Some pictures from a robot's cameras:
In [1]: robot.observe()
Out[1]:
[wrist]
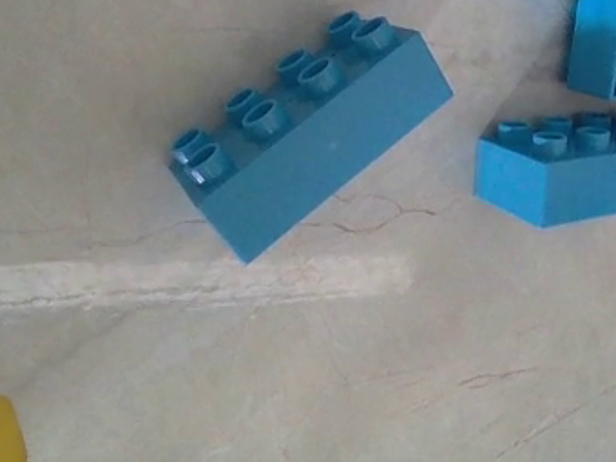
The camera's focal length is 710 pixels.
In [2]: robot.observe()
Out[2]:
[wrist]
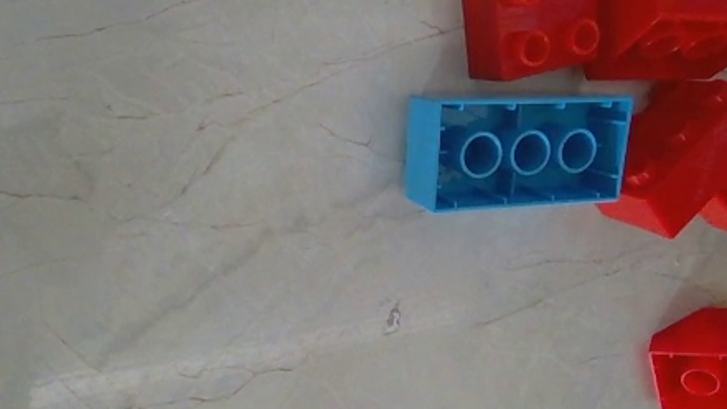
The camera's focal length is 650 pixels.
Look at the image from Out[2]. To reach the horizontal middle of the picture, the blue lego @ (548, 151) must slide left.
